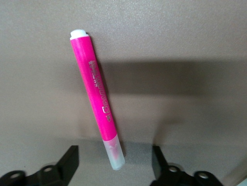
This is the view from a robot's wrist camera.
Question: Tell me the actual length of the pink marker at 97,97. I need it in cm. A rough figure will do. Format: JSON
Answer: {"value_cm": 14}

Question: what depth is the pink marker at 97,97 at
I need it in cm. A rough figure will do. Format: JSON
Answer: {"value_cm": 13}

